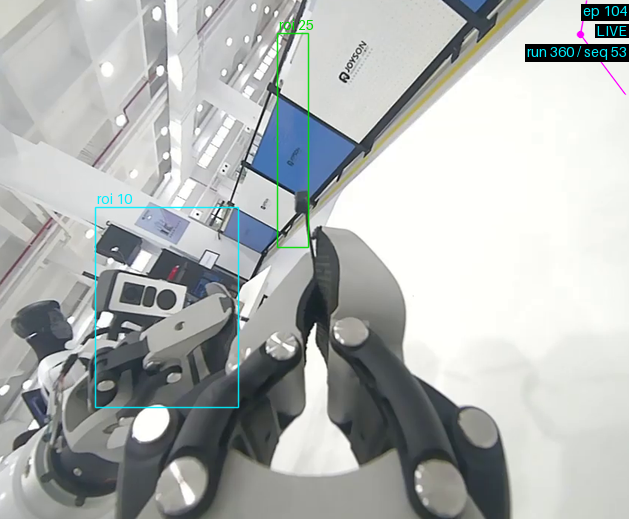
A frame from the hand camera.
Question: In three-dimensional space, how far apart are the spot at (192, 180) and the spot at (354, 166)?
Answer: 3.88 m

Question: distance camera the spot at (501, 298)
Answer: 0.20 m

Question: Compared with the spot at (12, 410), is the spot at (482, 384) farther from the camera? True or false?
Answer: False

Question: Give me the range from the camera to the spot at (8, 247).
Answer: 5.16 m

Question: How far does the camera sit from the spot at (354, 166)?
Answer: 3.34 m

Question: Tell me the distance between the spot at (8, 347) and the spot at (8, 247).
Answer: 1.75 m

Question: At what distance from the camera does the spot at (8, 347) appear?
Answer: 5.64 m

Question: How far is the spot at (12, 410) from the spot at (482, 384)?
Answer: 7.99 m

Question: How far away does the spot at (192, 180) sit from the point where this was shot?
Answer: 6.17 m

